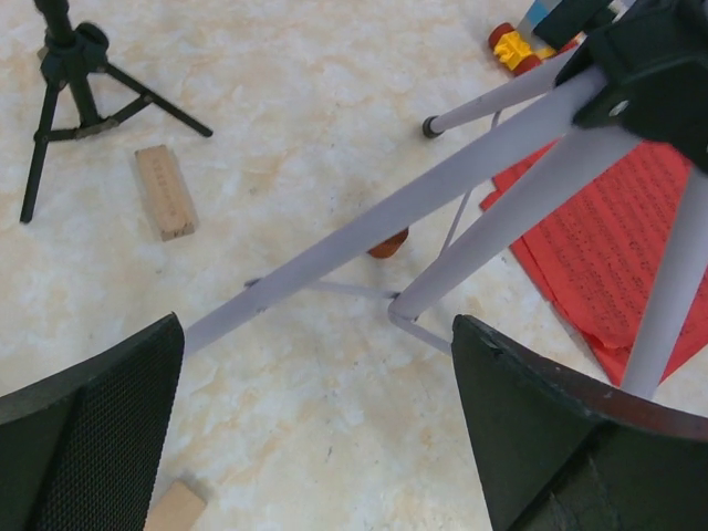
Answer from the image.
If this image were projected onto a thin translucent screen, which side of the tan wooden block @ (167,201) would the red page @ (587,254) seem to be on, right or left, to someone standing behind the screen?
Left
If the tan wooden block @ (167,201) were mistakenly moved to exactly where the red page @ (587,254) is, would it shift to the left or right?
Right
